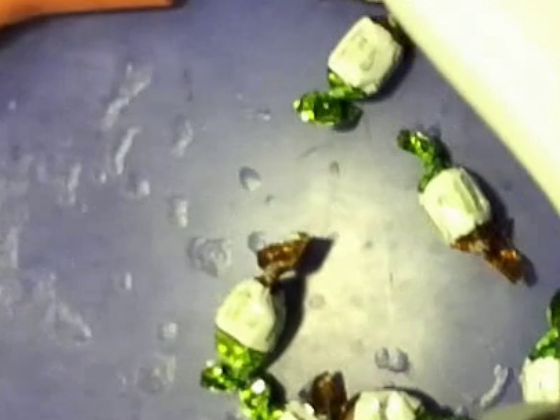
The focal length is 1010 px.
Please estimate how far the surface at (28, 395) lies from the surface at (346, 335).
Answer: 4.8 inches
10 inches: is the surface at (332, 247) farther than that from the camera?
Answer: yes
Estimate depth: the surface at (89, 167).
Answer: 15.7 inches
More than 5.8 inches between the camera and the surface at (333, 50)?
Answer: yes
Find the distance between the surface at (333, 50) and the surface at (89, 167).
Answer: 4.0 inches
